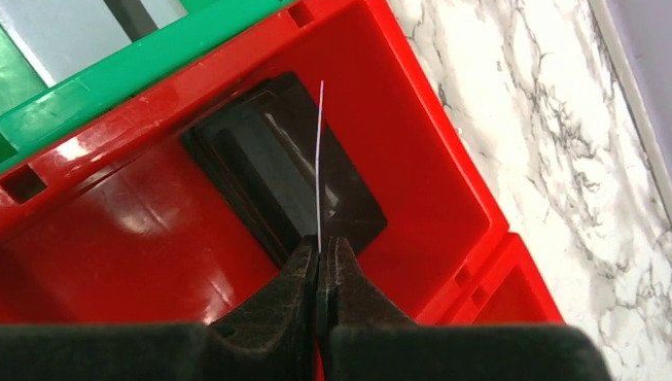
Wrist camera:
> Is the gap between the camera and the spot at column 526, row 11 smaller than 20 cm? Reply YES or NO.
NO
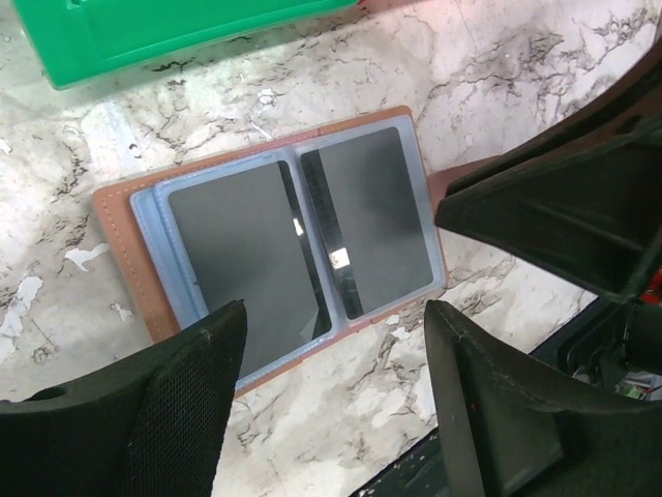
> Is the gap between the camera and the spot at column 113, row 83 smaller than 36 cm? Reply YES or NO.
YES
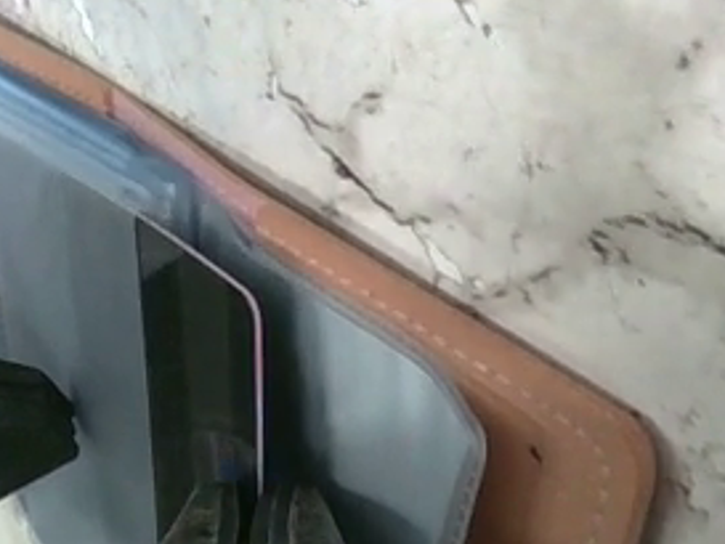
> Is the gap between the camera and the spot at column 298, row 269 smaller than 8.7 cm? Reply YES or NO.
NO
